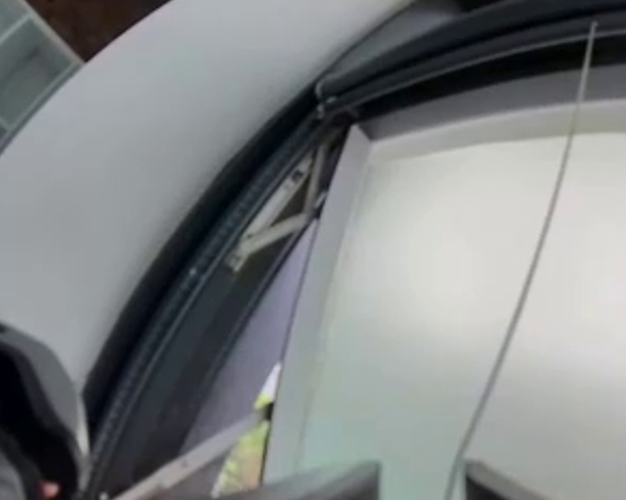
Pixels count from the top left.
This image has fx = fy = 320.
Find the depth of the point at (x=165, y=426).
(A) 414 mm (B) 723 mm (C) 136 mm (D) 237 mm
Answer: (A) 414 mm
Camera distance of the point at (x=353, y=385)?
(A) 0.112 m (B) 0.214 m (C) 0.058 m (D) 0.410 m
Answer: (D) 0.410 m
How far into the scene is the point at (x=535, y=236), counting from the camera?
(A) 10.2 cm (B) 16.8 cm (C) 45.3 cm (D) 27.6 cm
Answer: (D) 27.6 cm
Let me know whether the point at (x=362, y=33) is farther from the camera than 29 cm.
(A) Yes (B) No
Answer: (A) Yes
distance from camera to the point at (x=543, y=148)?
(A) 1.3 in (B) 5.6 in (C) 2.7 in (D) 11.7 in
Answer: (D) 11.7 in
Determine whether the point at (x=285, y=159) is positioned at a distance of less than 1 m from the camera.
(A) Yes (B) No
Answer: (A) Yes
